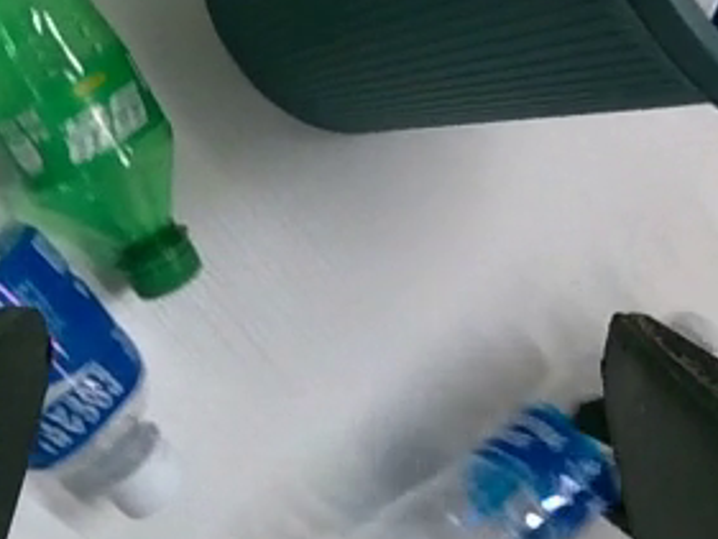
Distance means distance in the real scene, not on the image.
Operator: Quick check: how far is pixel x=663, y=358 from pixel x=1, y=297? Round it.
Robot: 0.26 m
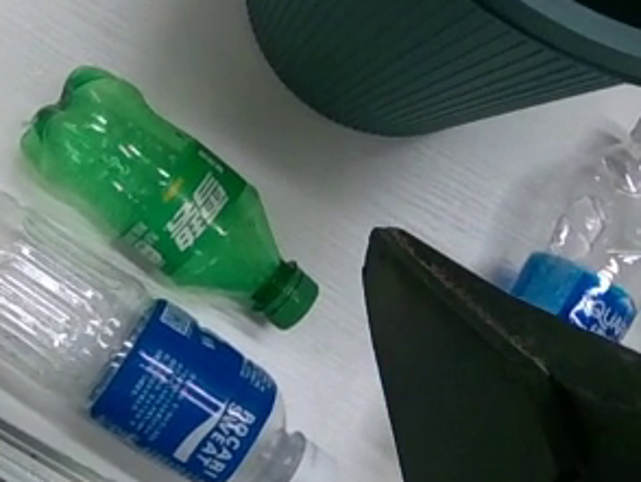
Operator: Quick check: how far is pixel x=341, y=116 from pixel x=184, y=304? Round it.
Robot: 0.13 m
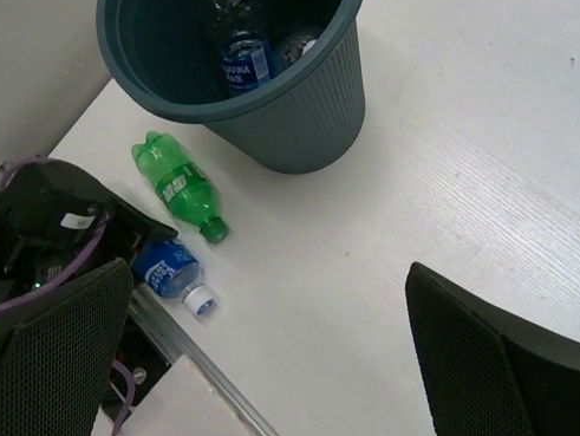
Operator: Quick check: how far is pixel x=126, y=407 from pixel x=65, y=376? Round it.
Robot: 0.51 m
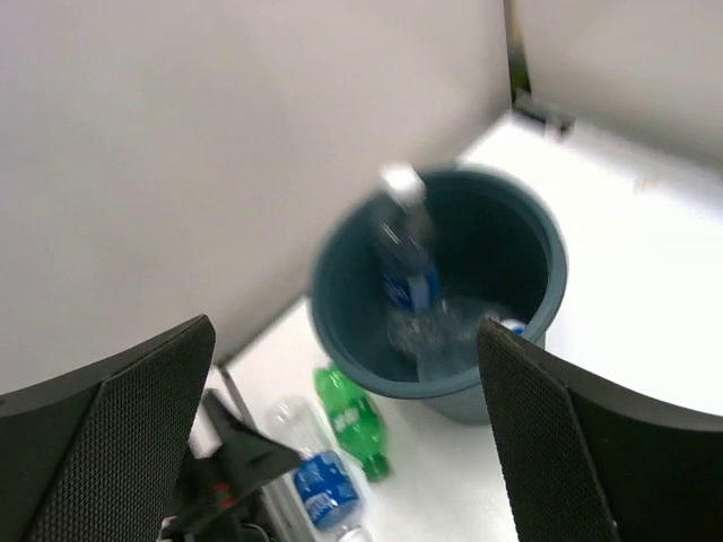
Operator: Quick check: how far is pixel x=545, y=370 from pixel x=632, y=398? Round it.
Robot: 0.02 m
